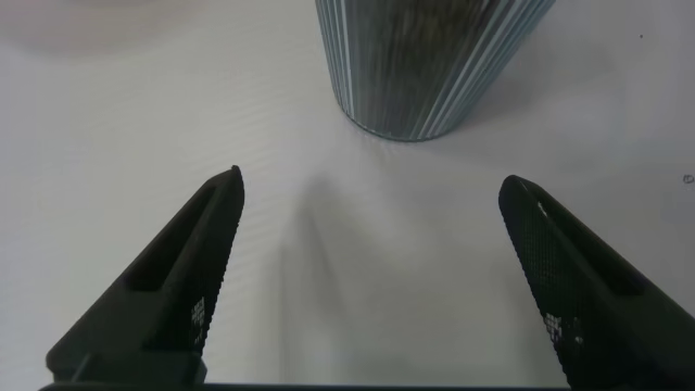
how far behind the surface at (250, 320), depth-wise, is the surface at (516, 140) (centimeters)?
2.4 cm farther.
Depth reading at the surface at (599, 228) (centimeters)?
Estimated at 15.2 cm.
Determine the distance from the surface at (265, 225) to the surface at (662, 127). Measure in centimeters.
approx 19.2 cm
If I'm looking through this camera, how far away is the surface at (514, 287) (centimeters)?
Estimated at 14.5 cm.
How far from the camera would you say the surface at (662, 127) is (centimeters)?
Somewhere near 16.7 cm.
